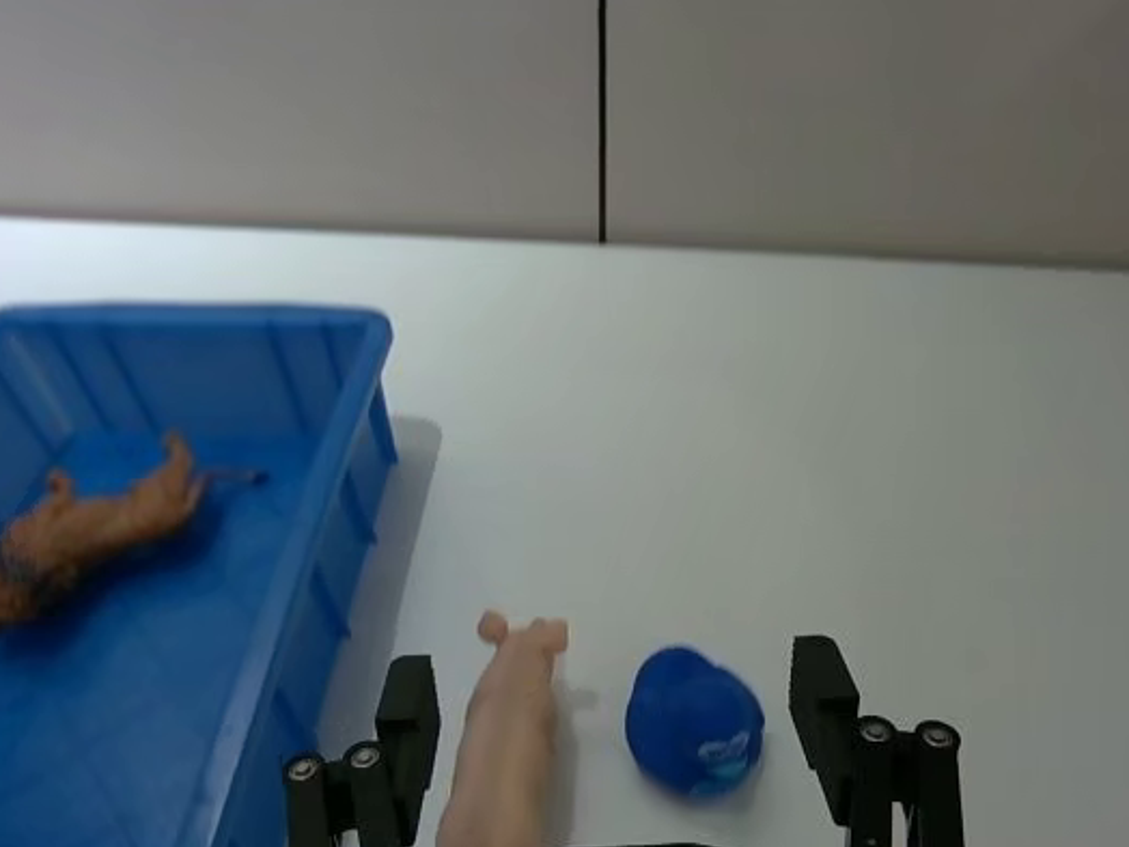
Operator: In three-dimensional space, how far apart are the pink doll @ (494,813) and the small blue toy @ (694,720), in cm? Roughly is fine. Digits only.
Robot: 7
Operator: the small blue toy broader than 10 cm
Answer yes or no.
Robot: No
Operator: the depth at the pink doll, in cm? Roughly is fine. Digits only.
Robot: 24
